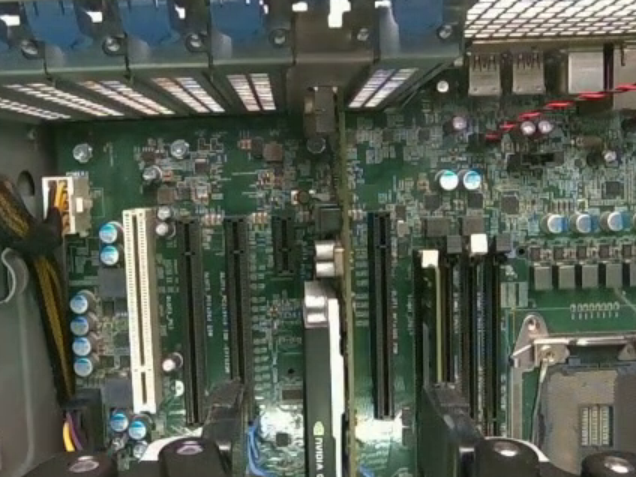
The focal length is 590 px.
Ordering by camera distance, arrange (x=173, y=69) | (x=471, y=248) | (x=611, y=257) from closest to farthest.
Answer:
(x=173, y=69), (x=471, y=248), (x=611, y=257)

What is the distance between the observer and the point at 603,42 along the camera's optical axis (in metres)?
0.221

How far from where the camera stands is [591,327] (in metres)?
0.264

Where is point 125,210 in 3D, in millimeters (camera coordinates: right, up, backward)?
(-79, 11, -238)

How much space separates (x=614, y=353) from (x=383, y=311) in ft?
0.343

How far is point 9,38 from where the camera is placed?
0.450ft

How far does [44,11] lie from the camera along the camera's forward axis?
126mm

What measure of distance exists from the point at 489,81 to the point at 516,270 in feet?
0.271

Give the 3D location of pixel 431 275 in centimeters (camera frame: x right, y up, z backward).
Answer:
(4.5, -1.5, -23.9)

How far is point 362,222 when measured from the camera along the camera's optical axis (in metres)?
0.255

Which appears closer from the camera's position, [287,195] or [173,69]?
[173,69]

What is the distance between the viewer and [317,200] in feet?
0.796

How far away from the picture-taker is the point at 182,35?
0.457ft

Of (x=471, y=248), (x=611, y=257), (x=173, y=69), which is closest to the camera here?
(x=173, y=69)

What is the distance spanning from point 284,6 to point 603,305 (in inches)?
7.91

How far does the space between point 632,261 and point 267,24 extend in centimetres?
20.2

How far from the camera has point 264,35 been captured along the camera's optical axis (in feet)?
0.461

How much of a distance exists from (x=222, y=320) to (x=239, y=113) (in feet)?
0.292

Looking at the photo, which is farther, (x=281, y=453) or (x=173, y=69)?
(x=281, y=453)

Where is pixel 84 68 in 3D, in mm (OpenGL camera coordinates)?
(-57, 42, -142)

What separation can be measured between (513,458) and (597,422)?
19.4cm

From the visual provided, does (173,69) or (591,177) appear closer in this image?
(173,69)

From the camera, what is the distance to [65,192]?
226 mm
